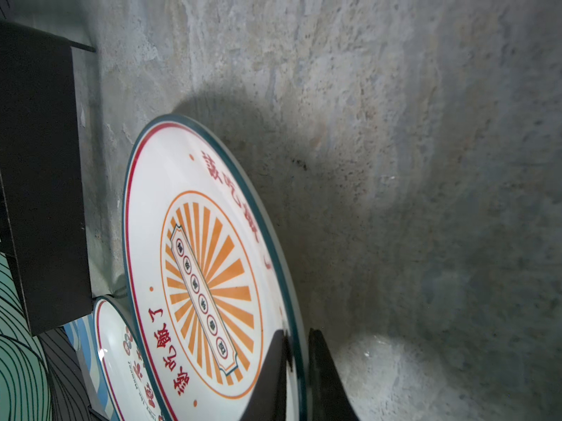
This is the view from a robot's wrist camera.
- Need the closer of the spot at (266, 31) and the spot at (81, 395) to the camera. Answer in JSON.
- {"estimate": "spot at (266, 31)"}
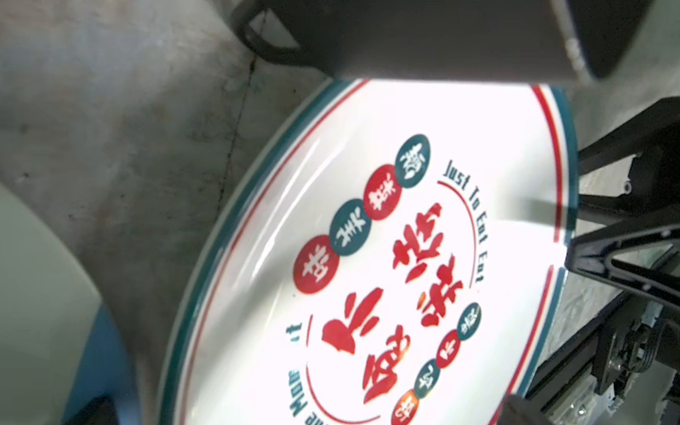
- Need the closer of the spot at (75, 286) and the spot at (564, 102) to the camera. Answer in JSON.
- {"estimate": "spot at (75, 286)"}
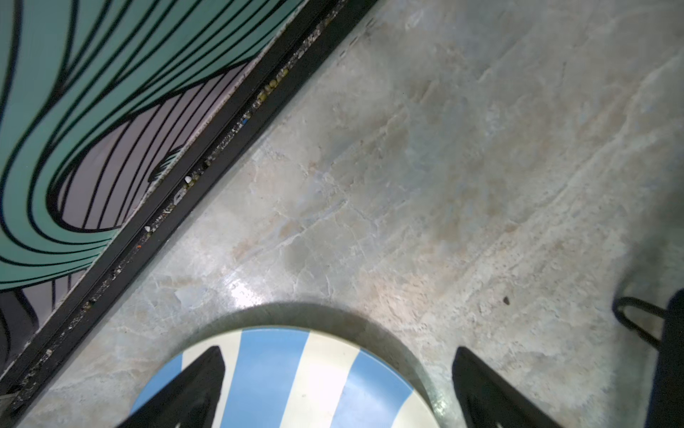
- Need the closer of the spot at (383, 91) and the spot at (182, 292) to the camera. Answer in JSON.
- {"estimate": "spot at (383, 91)"}
